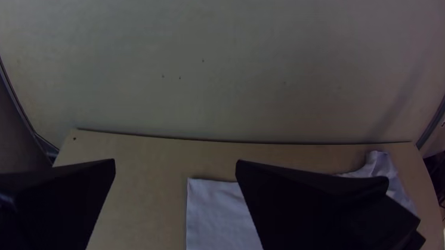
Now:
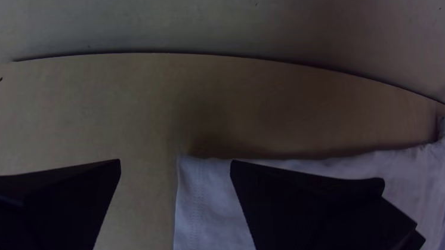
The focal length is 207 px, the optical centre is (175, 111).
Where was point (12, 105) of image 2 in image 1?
[88, 155]
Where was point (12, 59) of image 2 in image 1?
[78, 127]
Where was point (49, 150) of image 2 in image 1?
[121, 179]
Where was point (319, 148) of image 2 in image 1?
hidden
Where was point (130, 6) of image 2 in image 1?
[165, 116]
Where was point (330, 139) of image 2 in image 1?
hidden
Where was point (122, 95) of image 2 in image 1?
[160, 157]
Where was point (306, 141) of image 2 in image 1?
hidden
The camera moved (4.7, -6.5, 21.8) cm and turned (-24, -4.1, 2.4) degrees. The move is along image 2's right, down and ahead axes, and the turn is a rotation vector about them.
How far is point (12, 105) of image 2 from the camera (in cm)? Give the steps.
Same point in image 1: (88, 155)
Lens distortion: too large to triangulate
Estimated depth ≈ 19.0 cm
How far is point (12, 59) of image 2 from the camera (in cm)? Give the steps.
Same point in image 1: (78, 127)
Lens distortion: too large to triangulate
Estimated depth ≈ 23.6 cm
